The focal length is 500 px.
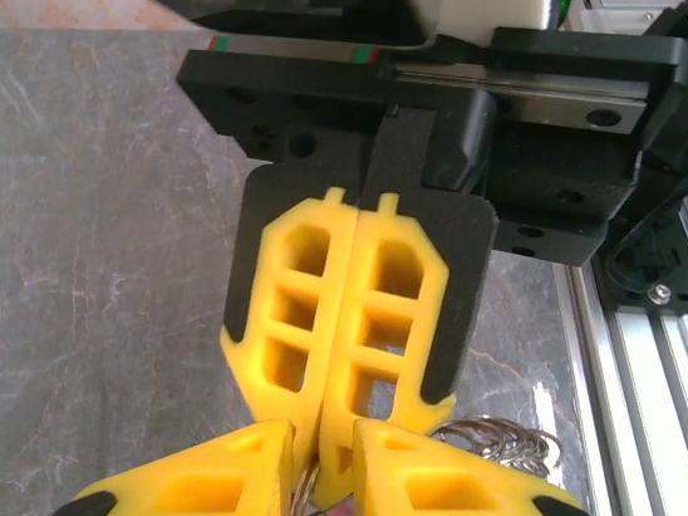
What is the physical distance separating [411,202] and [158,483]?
0.07m

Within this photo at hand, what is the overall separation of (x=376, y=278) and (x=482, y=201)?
26mm

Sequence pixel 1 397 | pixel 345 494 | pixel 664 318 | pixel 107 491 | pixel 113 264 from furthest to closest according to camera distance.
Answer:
pixel 113 264, pixel 664 318, pixel 1 397, pixel 345 494, pixel 107 491

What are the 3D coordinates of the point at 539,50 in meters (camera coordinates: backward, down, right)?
(-0.098, -0.040, 0.038)

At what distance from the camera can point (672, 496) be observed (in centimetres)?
29.3

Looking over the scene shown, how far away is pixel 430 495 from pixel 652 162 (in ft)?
1.13

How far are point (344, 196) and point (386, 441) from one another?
0.05m

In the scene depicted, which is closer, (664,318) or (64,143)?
(664,318)

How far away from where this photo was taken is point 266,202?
0.347 feet

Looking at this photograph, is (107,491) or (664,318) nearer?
(107,491)

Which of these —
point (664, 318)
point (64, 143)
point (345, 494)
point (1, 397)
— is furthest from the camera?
point (64, 143)

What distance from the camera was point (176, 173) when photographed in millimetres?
441

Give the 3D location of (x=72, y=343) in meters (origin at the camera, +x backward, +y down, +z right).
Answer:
(-0.346, 0.062, -0.198)

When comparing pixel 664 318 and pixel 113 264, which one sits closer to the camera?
pixel 664 318

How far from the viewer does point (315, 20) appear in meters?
0.09

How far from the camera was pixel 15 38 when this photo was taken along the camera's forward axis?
0.58m

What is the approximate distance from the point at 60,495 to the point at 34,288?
0.16 meters

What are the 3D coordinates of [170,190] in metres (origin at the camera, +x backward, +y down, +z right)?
(-0.430, -0.060, -0.154)

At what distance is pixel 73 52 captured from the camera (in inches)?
21.86

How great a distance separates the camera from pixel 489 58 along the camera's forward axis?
0.342 ft

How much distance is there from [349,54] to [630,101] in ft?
0.19

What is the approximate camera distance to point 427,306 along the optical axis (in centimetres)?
9.6

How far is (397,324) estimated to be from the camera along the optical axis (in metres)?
0.10
